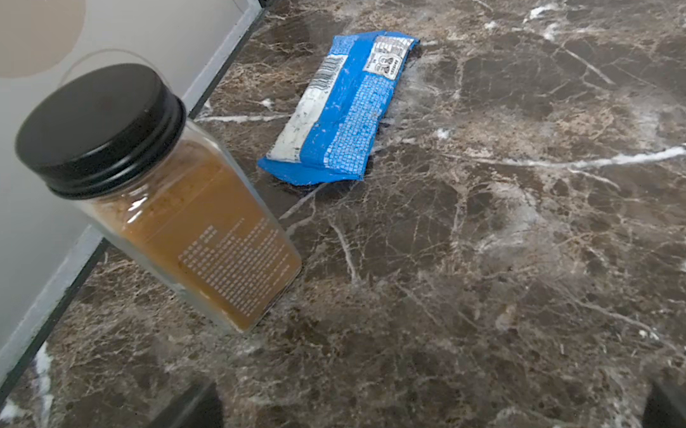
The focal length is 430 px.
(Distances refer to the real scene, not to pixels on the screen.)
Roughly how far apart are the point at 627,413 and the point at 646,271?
2.20 inches

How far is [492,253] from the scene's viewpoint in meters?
0.192

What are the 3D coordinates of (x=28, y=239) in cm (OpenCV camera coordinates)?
(-18.4, 1.1, 30.6)

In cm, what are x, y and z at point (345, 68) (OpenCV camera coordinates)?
(0.4, -8.8, 27.0)

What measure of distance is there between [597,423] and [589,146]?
0.127 meters

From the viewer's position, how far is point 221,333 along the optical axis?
0.214 m

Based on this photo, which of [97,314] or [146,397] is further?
[97,314]

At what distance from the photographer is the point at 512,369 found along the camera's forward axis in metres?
0.164

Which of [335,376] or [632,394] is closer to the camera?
[632,394]

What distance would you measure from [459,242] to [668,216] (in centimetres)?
9.9

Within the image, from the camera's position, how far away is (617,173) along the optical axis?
19.1 centimetres

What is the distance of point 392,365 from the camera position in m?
0.181

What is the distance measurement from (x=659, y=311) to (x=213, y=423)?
16.1 cm

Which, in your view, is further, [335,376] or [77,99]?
[335,376]

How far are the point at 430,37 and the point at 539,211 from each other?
0.158 meters

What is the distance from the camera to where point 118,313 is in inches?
9.35

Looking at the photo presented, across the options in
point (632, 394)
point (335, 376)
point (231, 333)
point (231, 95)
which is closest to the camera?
point (632, 394)

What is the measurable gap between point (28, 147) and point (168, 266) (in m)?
0.051

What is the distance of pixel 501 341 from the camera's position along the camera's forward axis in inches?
6.71

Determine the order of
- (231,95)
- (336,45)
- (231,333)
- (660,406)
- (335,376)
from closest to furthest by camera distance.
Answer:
(660,406)
(335,376)
(231,333)
(336,45)
(231,95)

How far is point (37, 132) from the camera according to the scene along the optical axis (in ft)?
0.470

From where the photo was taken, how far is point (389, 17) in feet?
1.047

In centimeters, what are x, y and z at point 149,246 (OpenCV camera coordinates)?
(-5.9, 0.9, 15.5)
